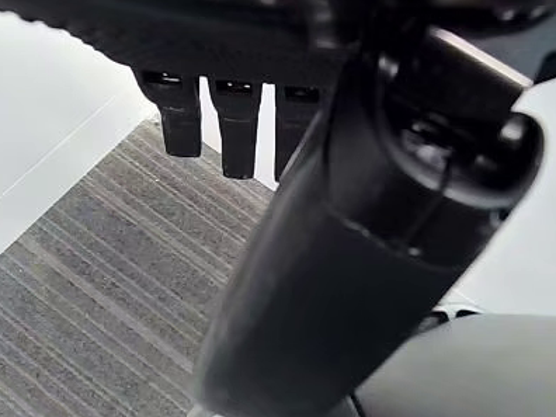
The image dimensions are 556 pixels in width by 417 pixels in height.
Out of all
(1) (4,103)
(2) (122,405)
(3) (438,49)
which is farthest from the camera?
(2) (122,405)

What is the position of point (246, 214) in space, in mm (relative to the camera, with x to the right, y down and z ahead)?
(-52, 8, 719)

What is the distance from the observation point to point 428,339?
74 mm

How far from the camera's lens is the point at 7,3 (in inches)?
2.33

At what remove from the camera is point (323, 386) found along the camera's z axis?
0.068 metres

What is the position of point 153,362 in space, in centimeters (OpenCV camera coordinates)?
(-17.8, 22.2, 64.9)

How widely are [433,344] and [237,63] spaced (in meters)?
0.057

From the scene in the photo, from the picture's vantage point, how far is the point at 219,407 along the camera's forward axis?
0.279ft

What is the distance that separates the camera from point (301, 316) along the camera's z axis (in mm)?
63

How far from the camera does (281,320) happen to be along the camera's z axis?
6.4cm

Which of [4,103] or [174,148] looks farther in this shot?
[4,103]

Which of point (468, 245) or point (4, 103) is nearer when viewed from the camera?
point (468, 245)

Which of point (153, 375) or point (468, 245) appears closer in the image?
point (468, 245)

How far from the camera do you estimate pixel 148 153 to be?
75.1 centimetres

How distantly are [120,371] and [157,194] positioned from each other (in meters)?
0.271

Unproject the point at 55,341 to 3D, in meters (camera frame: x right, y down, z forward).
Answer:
(-0.319, 0.191, 0.658)

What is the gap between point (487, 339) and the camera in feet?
0.202

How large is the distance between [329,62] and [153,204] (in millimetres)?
694

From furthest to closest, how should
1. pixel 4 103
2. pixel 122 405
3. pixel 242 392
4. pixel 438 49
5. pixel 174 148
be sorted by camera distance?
pixel 122 405 > pixel 4 103 > pixel 174 148 > pixel 242 392 > pixel 438 49

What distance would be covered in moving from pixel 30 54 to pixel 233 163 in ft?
1.457

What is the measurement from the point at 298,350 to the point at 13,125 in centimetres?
58.5

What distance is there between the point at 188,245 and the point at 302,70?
65.6cm

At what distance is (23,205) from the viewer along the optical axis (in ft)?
2.155
